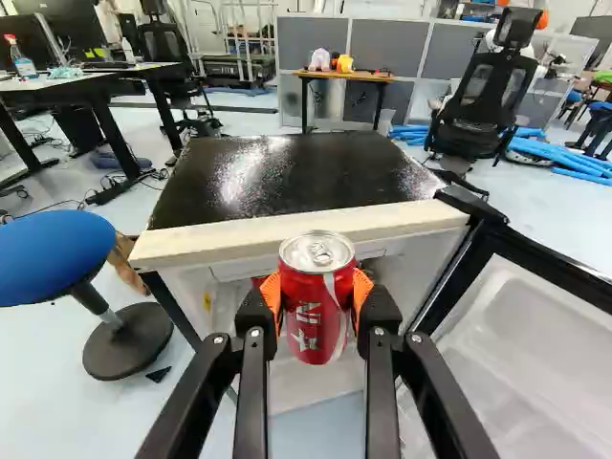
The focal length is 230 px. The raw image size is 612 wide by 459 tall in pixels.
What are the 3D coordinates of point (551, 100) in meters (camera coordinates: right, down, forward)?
(2.726, -1.611, 2.552)

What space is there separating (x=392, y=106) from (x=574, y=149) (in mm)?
2226

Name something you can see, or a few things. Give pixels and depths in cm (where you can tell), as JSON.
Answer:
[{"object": "white star", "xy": [306, 339], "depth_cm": 18.2}, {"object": "stool seat", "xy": [52, 256]}, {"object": "can", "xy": [312, 294]}]

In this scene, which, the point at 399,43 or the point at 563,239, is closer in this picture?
the point at 563,239

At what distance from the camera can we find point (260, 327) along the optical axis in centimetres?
12.6

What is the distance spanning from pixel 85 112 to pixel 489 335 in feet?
11.936

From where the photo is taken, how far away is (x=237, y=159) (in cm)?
43.9

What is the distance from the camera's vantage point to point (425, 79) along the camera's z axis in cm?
265.1

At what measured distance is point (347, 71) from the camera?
2383 mm

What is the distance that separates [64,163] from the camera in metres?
2.217

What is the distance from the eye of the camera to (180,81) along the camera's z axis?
7.768ft

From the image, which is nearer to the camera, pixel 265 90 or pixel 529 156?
pixel 529 156

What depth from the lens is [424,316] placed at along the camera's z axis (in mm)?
463

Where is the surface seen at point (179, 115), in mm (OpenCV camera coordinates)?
(-2131, -1939, 3520)

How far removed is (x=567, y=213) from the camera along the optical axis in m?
1.834

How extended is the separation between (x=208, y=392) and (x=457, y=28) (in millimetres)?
3514

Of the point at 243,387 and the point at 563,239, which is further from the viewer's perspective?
the point at 563,239

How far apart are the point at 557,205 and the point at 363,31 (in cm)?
255.9
